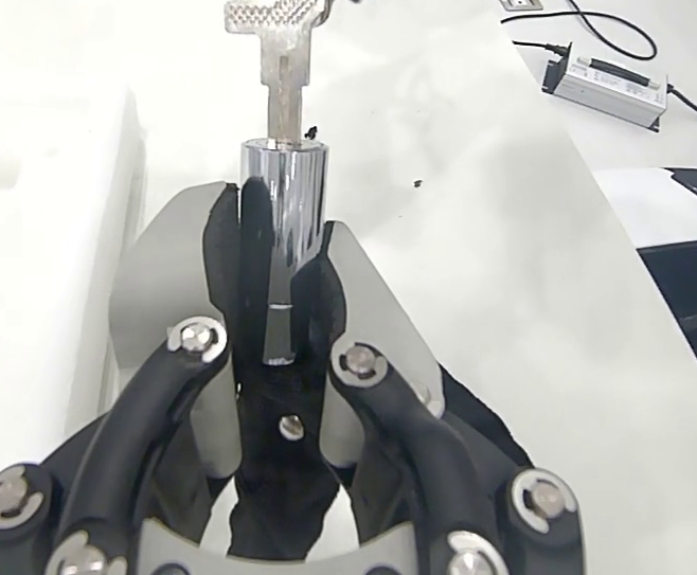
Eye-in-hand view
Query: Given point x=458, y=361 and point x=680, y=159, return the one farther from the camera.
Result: That's point x=680, y=159.
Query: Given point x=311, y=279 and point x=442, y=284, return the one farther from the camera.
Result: That's point x=442, y=284.
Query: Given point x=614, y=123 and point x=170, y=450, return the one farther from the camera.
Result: That's point x=614, y=123.
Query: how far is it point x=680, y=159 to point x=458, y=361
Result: Close to 51.8 inches.
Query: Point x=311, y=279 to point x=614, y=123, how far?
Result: roughly 56.6 inches
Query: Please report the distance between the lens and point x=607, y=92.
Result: It's about 50.1 inches away.
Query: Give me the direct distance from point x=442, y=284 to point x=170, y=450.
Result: That's roughly 8.9 inches.
